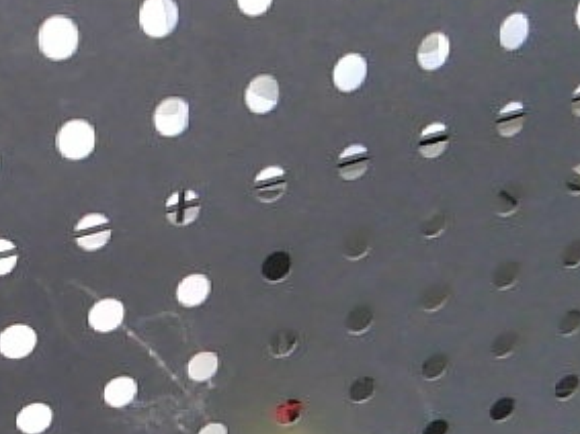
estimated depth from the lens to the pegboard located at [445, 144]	7.3 inches
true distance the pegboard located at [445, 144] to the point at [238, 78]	1.7 inches
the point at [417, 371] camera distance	7.9 inches
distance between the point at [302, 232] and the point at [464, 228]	1.3 inches
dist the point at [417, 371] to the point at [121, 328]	2.4 inches
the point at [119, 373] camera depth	6.8 inches
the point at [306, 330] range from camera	7.3 inches
